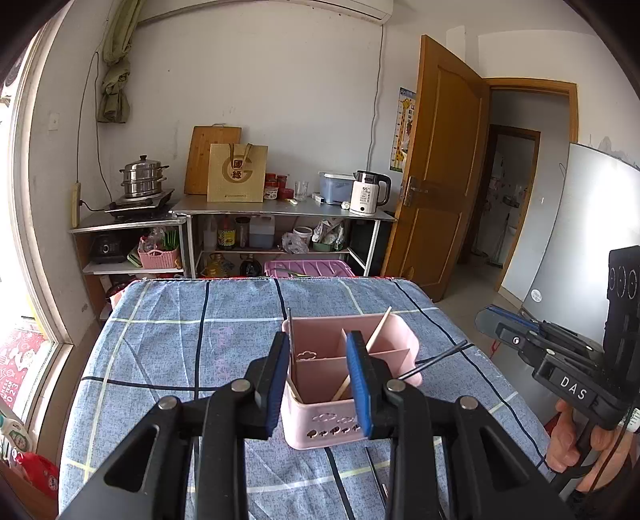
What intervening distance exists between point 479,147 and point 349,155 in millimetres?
1011

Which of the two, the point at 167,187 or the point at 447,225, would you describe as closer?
the point at 167,187

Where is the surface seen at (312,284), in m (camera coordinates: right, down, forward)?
(-0.010, 0.022, 0.598)

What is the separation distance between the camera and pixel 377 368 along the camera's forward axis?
9.3cm

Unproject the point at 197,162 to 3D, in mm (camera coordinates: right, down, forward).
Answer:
(-721, -688, 1261)

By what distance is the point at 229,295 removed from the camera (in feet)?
1.705

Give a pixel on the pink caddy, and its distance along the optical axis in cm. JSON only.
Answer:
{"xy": [320, 431], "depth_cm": 24.2}

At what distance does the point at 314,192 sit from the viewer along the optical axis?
159.4 centimetres

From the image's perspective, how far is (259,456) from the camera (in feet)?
0.760

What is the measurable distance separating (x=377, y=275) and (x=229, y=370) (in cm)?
135.3

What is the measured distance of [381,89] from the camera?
135.0cm

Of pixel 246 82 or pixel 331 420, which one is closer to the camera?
pixel 331 420

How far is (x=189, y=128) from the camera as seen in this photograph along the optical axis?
3.873 ft

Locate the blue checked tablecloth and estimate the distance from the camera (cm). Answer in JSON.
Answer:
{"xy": [179, 343], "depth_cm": 37.0}

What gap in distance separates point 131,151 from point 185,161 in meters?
0.416

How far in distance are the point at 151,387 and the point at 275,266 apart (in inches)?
49.14

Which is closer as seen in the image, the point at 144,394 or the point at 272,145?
the point at 144,394

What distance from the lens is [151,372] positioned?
30.0 cm

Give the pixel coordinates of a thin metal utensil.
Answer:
(291, 335)

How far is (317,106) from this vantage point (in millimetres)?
1336
